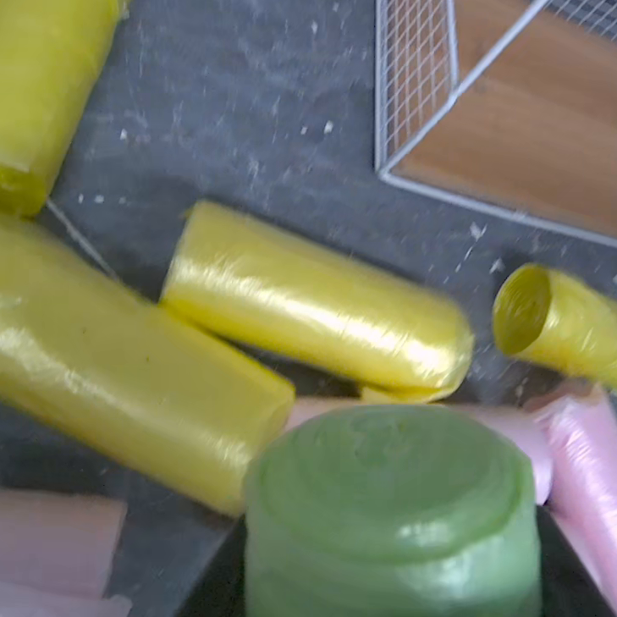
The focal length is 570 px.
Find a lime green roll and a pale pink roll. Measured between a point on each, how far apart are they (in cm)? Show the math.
Lime green roll: pixel (391, 592), depth ≈ 6.4 cm
Pale pink roll: pixel (600, 504), depth ≈ 28.3 cm
Difference across the image ≈ 13.7 cm
Depth difference = 28.3 - 6.4 = 21.9 cm
Straight-line distance = √(difference across the image² + depth difference²) = √(13.7² + 21.9²) = 25.8 cm
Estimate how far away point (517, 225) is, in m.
0.38
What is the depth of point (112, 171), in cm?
26.6
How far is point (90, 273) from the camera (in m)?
0.21
